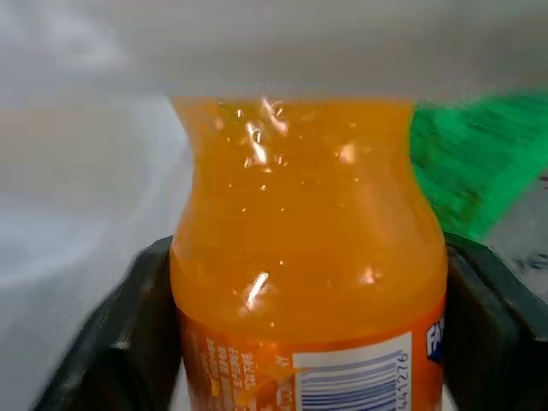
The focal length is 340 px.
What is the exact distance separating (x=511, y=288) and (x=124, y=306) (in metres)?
0.07

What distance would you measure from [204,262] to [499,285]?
0.05 metres

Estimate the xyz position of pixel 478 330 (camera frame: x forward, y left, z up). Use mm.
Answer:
(64, -40, -24)

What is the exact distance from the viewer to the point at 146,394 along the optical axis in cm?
6.3

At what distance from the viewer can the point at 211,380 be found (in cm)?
6.2

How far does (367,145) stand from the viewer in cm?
6.2

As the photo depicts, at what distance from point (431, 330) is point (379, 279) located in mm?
16

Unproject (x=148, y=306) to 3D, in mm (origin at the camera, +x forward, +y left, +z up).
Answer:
(63, 23, -19)

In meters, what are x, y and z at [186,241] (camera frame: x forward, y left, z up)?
(0.066, 0.016, -0.007)

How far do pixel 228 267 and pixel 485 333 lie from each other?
0.05 m

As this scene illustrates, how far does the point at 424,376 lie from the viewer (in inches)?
2.49

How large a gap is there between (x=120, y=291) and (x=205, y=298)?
1.9 cm

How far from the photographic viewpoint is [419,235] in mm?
63

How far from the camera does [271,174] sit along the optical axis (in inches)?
2.41

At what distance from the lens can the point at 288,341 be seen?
56mm

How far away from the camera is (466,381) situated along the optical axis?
6.7 cm

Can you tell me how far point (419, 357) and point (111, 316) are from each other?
5.7 cm

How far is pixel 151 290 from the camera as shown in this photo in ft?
0.21
